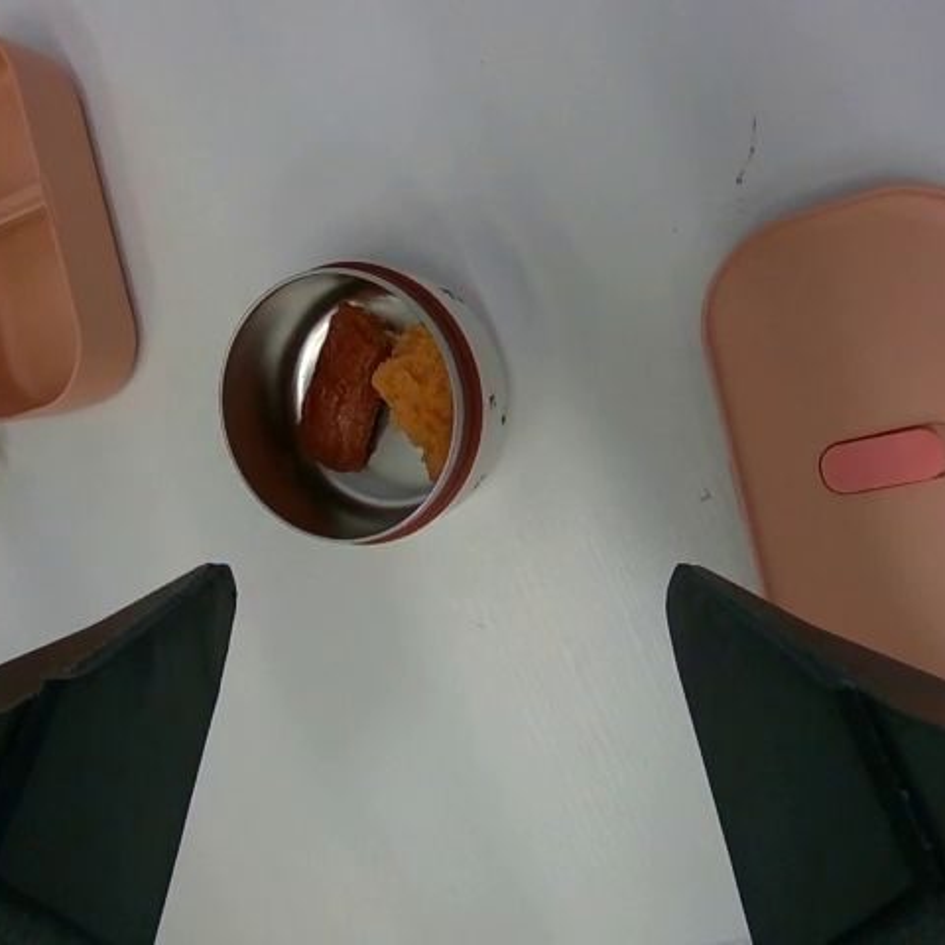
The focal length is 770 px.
**Question:** In a 180-degree rotated copy of this photo, is the gripper to the left of the pink lid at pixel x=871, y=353?
**Answer:** No

**Question:** Which side of the pink lid do I put my fingers on to slide it farther from the gripper, right or left, in the camera view?
**Answer:** Left

